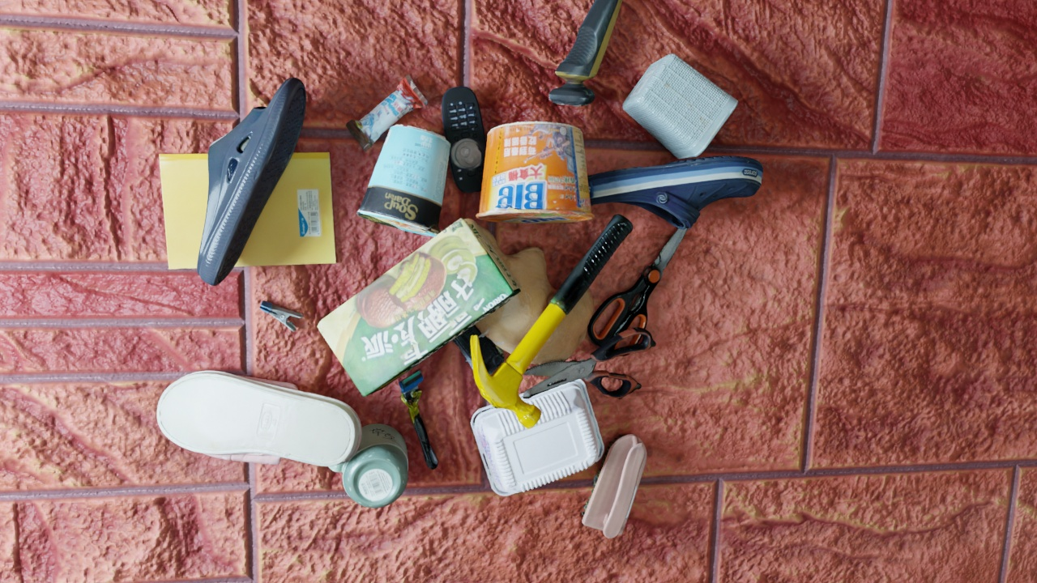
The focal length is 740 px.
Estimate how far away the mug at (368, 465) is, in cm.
97.3
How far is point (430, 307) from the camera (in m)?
0.91
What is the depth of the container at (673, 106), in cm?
98.4
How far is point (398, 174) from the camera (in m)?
0.88
